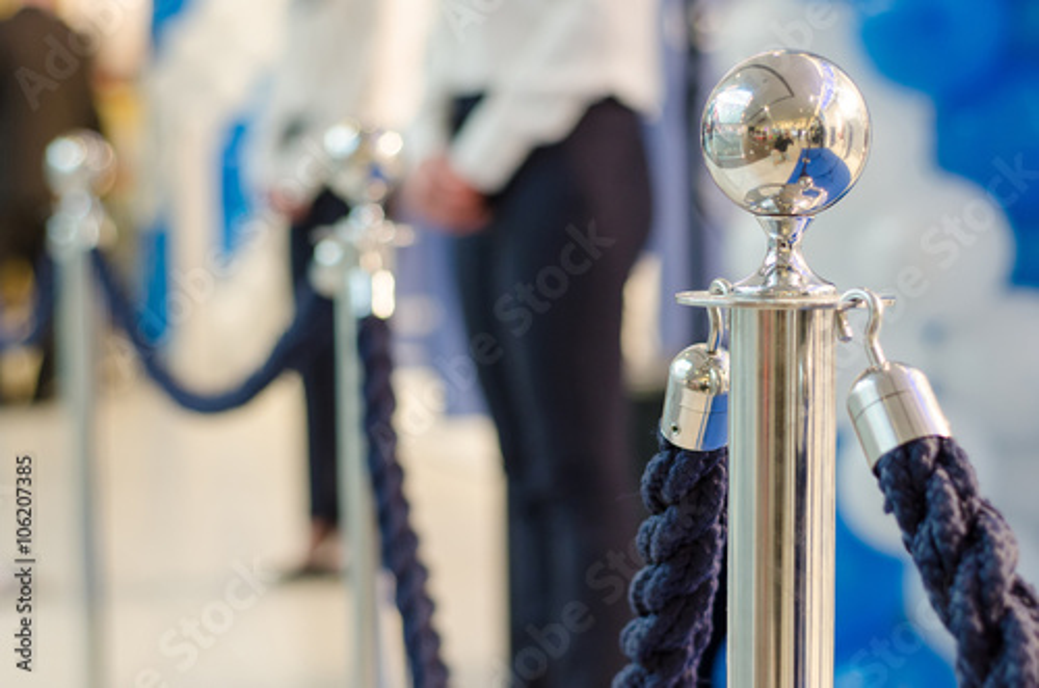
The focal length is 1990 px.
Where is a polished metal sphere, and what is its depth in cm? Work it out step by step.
Pixel: (786, 134)
Edges: (715, 179), (857, 88)
Size in pixels = sqrt((857 - 715)**2 + (179 - 88)**2) = 169 px
True size ~ 10.2 cm
Distance from the camera = focal length * true size / size in pixels = 1990 * 10.2 / 169 = 120.1 cm
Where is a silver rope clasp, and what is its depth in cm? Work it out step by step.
Pixel: (888, 391)
Edges: (855, 289), (904, 443)
Size in pixels = sqrt((904 - 855)**2 + (443 - 289)**2) = 162 px
True size ~ 9.8 cm
Distance from the camera = focal length * true size / size in pixels = 1990 * 9.8 / 162 = 120.4 cm
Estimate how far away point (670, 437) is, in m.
1.270
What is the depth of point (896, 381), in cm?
120.3
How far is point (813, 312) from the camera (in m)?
1.212
